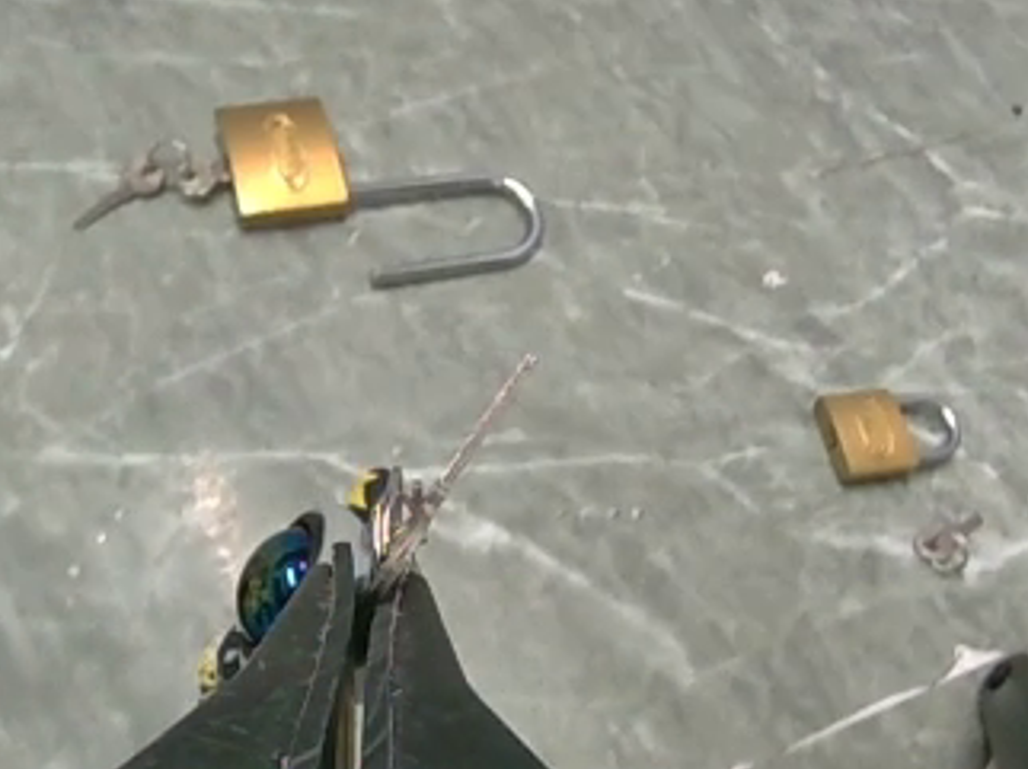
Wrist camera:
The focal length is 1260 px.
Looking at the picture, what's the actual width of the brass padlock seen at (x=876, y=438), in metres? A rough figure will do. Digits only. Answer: 0.04
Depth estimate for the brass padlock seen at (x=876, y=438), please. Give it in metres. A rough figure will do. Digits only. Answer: 0.50
